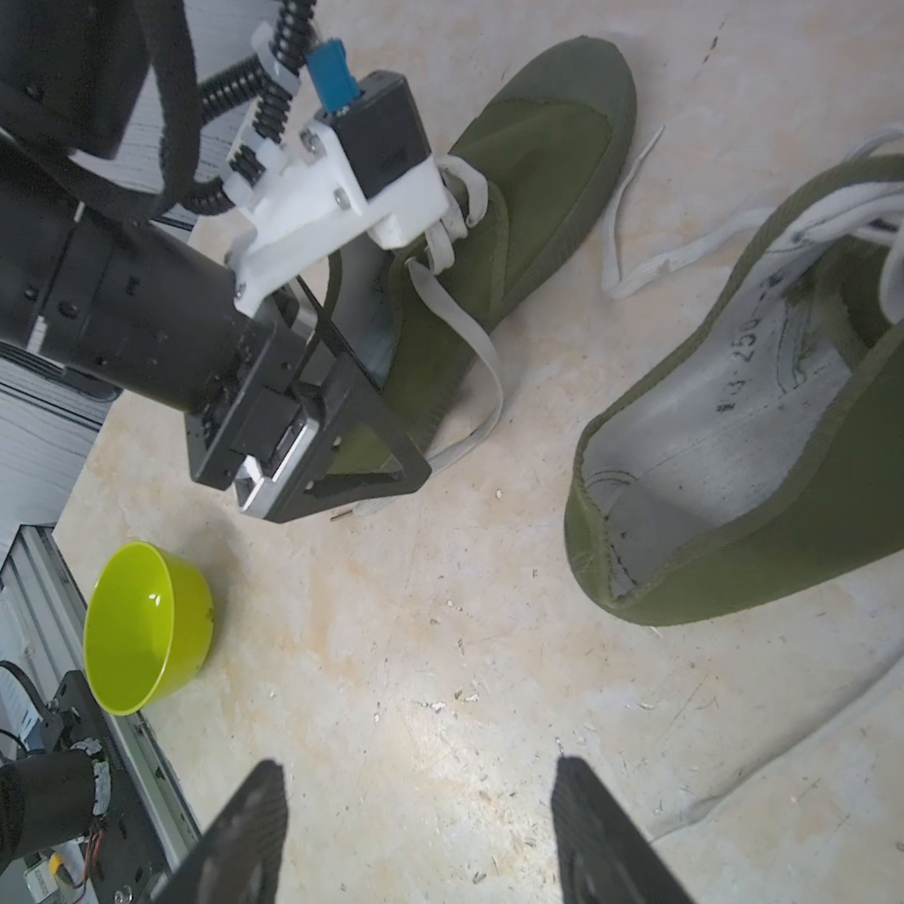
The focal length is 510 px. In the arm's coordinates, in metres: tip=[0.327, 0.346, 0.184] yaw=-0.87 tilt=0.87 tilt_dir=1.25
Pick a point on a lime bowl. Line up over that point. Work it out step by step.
Lime bowl: at (149, 626)
Going straight down, the gripper lands at: (616, 675)
Offset right in the image ≈ -0.355 m
Offset up in the image ≈ 0.014 m
Image right, in the arm's axes = (cos(yaw), sin(yaw)) = (cos(-0.87), sin(-0.87)) = (0.645, -0.764)
Image up, in the arm's axes = (-sin(yaw), cos(yaw)) = (0.764, 0.645)
Move = offset right × image right + offset up × image up = -0.355 × (0.645, -0.764) + 0.014 × (0.764, 0.645) = (-0.218, 0.280) m
Target = tip + move = (0.327, 0.346) + (-0.218, 0.280) = (0.109, 0.626) m
Distance to move = √((-0.218)² + 0.280²) = 0.355 m
Already lined up (within 0.02 m)? 0.355 ≥ 0.02, so no
